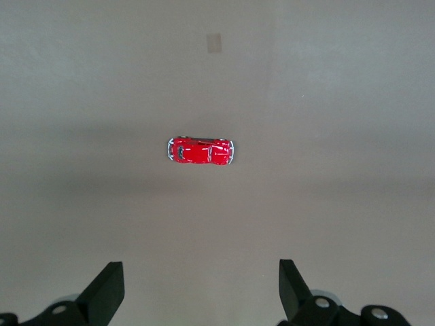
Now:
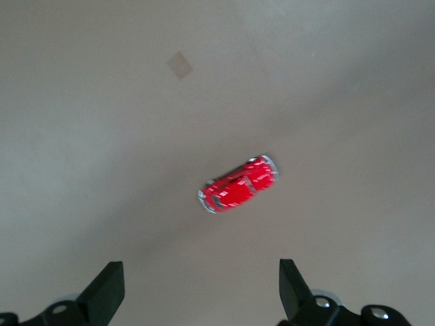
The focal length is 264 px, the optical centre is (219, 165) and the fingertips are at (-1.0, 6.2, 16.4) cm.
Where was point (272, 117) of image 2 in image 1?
[252, 118]
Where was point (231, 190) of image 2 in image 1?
[194, 150]
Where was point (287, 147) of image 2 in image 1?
[250, 145]
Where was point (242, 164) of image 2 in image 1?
[212, 138]
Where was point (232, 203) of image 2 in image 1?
[189, 159]
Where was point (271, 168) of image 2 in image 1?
[230, 153]
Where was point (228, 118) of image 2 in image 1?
[223, 100]
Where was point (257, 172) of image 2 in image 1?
[219, 149]
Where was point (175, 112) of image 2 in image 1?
[190, 72]
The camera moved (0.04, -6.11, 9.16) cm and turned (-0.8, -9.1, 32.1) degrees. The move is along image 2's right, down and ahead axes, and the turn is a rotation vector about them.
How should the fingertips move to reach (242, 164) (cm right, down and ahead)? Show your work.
Match in image 1: (212, 138)
Lens distortion: small
With the camera's turn undone = (212, 138) rotated by (0.8, 9.1, -32.1) degrees = (238, 131)
Disparity in y = 131 - 164 = -33 px
Pixels from centre = 131 - 165 = -34 px
Depth = (focal length × move down - pixels from centre × move ahead) / disparity = (264 × (-6.11) - (-34) × 9.16) / (-33) = (-1613.04 - (-311.44)) / (-33) = -1301.6 / (-33) = 39.4 cm
Right of the camera = (x - centre x) × depth / focal length = (242 - 219) × 39.4 / 264 = 3.4 cm
Down from the camera = (y - centre y) × depth / focal length = (164 - 165) × 39.4 / 264 = -0.1 cm
Offset = (right, down, depth) - fingertips = (3.4, -0.1, 39.4) - (-1.0, 6.2, 16.4) = (4.4, -6.3, 23.0) cm
Would closing now pinch that exact spot? no
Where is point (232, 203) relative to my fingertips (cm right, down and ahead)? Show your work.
Match in image 1: (189, 159)
Lens distortion: small
With the camera's turn undone = (189, 159) rotated by (0.8, 9.1, -32.1) degrees = (229, 161)
Disparity in y = 161 - 203 = -42 px
Pixels from centre = 161 - 165 = -4 px
Depth = (focal length × move down - pixels from centre × move ahead) / disparity = (264 × (-6.11) - (-4) × 9.16) / (-42) = (-1613.04 - (-36.64)) / (-42) = -1576.4 / (-42) = 37.5 cm
Right of the camera = (x - centre x) × depth / focal length = (232 - 219) × 37.5 / 264 = 1.8 cm
Down from the camera = (y - centre y) × depth / focal length = (203 - 165) × 37.5 / 264 = 5.4 cm
Offset = (right, down, depth) - fingertips = (1.8, 5.4, 37.5) - (-1.0, 6.2, 16.4) = (2.8, -0.8, 21.1) cm
Would closing now pinch that exact spot? no
